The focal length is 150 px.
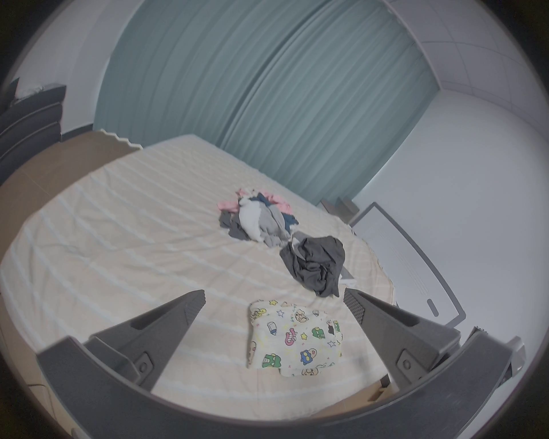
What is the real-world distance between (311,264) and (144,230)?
0.597 metres

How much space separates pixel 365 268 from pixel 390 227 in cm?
67.5

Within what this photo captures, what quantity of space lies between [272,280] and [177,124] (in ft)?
5.227

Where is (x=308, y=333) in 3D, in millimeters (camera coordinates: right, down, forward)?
(98, 322, 353)

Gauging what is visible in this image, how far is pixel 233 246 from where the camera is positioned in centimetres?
50.0

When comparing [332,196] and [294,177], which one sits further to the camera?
[332,196]

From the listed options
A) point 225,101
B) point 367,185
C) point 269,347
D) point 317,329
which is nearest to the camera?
point 269,347

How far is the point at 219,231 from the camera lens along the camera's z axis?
0.513 metres

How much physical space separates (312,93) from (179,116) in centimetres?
125.8

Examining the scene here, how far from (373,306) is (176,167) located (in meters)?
0.832

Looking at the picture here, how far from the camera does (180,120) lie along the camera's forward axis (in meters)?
1.109

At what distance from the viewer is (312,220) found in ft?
3.781

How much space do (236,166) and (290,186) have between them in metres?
0.786

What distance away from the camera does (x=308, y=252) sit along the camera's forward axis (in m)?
0.607

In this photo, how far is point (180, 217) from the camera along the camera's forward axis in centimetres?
44.8

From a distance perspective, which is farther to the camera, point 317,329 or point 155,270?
point 317,329

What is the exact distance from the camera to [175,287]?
28.5 centimetres

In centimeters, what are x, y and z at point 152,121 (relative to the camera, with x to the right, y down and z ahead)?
(-121.2, -98.5, 104.3)

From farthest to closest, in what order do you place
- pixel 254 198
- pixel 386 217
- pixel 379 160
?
1. pixel 379 160
2. pixel 386 217
3. pixel 254 198

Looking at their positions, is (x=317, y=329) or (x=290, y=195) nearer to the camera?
(x=317, y=329)

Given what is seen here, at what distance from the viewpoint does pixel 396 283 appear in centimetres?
97.7

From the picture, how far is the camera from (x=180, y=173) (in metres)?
0.615

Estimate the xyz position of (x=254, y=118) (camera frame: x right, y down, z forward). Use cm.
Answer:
(-17.7, -92.7, 119.5)
